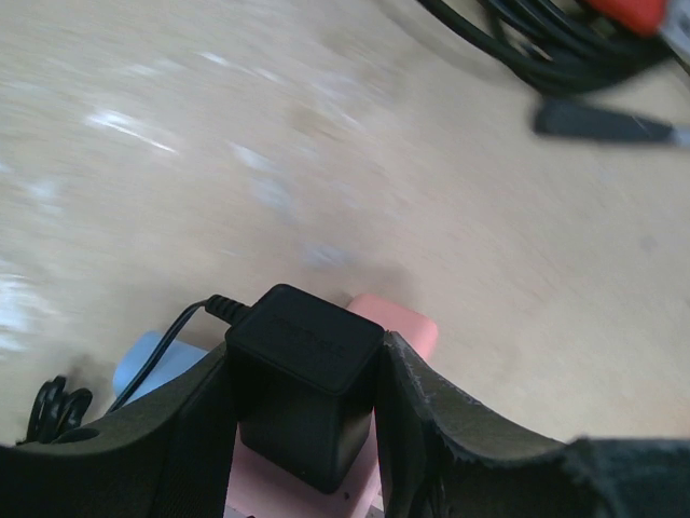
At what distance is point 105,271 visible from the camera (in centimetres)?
19.4

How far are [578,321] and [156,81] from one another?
24.6 cm

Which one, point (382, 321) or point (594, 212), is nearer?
point (382, 321)

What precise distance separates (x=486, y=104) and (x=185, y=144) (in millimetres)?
143

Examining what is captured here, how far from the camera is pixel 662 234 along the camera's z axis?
267 mm

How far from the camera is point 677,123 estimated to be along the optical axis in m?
0.257

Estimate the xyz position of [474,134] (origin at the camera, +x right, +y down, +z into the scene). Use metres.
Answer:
(0.064, -0.061, 0.228)

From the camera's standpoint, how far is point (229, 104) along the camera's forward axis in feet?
0.646

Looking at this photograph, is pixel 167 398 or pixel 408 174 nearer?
pixel 167 398

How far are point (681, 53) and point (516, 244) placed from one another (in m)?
0.128

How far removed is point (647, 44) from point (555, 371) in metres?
0.177

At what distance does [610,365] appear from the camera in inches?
10.72

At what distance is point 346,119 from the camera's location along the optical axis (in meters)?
0.211

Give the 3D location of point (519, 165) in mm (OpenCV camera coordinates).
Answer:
(89, -48, 237)

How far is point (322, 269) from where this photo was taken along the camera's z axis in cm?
21.8

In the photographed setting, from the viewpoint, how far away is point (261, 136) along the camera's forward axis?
20.2cm

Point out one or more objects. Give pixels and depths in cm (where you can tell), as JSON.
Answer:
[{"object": "pink socket block", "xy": [398, 324]}, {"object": "black plug", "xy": [305, 372], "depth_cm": 10.9}]

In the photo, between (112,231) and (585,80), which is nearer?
(112,231)
